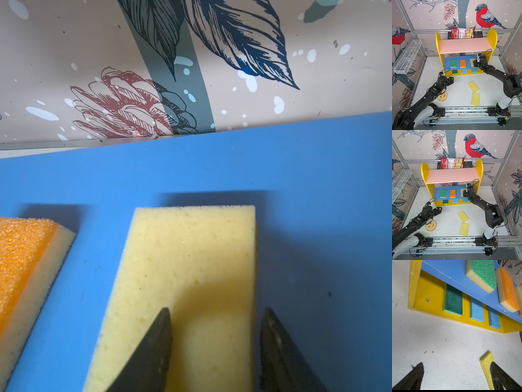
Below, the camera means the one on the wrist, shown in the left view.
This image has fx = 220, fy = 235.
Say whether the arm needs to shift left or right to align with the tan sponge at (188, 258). left
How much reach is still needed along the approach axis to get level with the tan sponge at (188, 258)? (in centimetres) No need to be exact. 2
